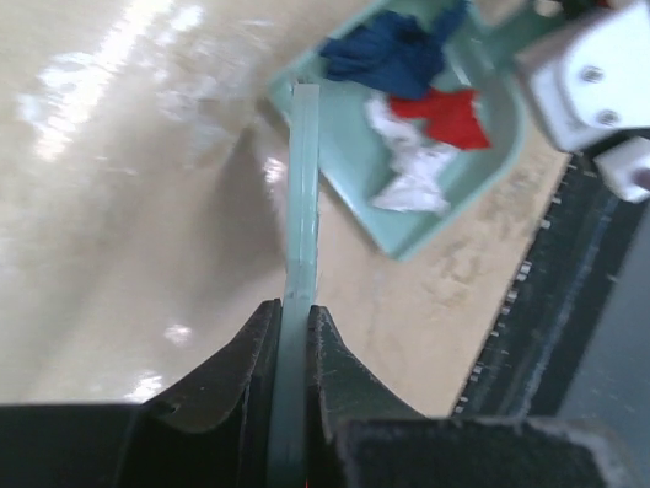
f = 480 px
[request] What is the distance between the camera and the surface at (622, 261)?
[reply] about 44.9 cm
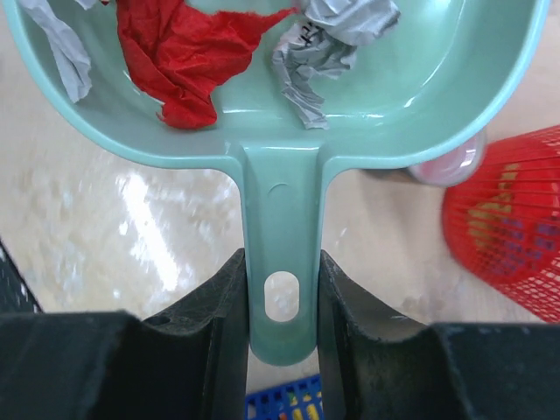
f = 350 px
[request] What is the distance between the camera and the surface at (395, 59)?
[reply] about 11.7 cm
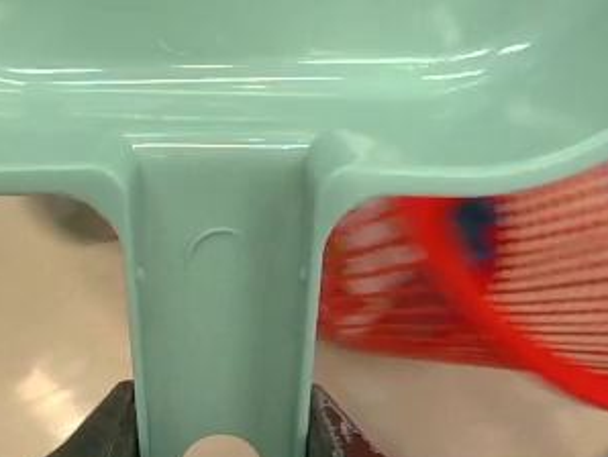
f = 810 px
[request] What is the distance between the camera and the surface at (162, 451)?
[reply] about 11.9 cm
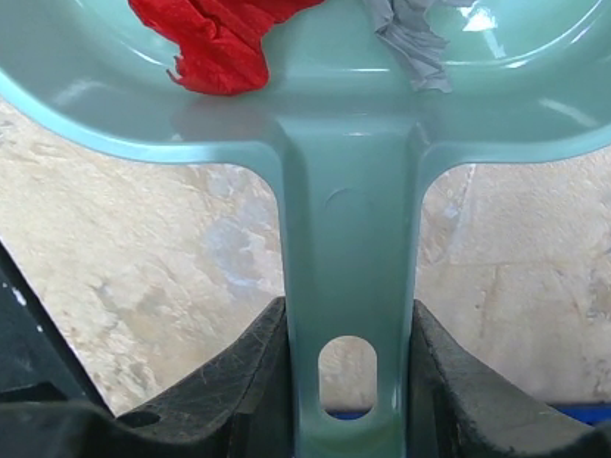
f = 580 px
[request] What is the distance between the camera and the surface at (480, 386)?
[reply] about 8.7 cm
